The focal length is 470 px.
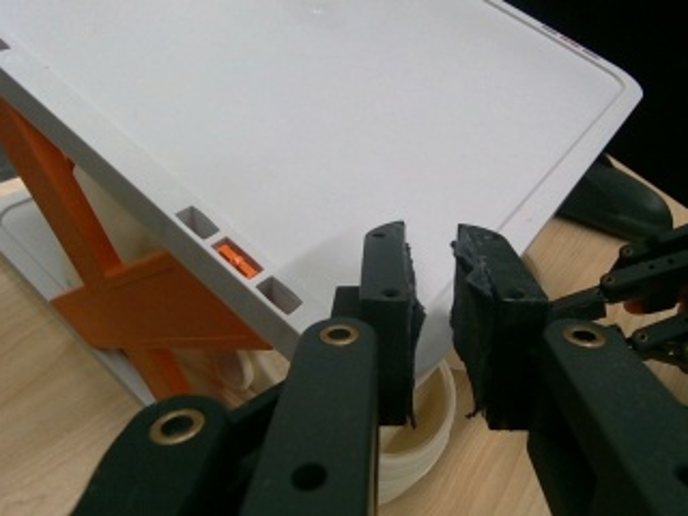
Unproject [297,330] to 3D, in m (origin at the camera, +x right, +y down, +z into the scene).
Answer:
(-0.008, 0.013, 0.087)

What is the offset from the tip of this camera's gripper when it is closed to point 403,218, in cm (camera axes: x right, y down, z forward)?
(-0.4, -1.2, 1.0)

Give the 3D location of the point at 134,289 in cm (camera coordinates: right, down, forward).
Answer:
(-6.7, 1.0, 15.6)

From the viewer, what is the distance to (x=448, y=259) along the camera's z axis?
111mm

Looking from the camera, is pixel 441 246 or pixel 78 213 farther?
pixel 78 213

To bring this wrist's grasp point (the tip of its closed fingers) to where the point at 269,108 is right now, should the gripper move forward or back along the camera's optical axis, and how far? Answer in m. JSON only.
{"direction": "forward", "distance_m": 0.039}

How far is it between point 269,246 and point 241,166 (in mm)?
37

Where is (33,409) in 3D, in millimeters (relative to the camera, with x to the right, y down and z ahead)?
(-149, 73, 238)

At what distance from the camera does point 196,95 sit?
0.146 metres

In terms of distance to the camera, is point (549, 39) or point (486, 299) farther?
point (549, 39)

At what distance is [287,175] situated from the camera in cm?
13.2

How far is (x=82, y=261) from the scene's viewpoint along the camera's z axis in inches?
6.81

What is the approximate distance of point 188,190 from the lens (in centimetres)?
12.1

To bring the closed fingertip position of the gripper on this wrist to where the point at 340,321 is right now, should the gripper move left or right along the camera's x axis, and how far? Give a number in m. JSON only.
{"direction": "left", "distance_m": 0.020}

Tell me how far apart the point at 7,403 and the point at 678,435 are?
27.9 centimetres

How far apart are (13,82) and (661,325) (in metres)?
0.279

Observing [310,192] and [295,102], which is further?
[295,102]

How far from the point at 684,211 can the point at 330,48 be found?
1.635 ft

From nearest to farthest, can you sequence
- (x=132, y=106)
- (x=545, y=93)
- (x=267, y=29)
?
(x=132, y=106)
(x=267, y=29)
(x=545, y=93)

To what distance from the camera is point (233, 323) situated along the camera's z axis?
12.0 centimetres

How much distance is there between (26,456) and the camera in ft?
0.740

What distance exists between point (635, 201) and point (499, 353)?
1.471ft

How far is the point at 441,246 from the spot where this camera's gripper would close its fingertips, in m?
0.008

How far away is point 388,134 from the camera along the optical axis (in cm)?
15.5

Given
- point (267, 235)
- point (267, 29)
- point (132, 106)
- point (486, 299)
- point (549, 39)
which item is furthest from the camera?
point (549, 39)

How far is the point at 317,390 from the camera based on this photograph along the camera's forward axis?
61 millimetres

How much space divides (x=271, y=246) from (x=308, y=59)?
10.0cm
